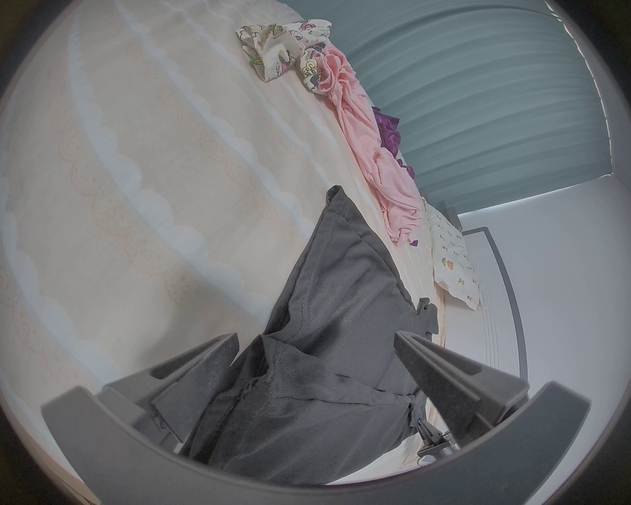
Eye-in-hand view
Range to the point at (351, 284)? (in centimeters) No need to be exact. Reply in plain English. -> From the viewpoint of this photo, the point at (351, 284) is 17 cm away.
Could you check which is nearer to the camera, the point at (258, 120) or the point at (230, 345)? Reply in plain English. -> Comparing the point at (258, 120) and the point at (230, 345), the smaller distance from the camera belongs to the point at (230, 345).
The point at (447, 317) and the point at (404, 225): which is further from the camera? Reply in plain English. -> In this photo, of the point at (447, 317) and the point at (404, 225), the more distant one is the point at (447, 317).
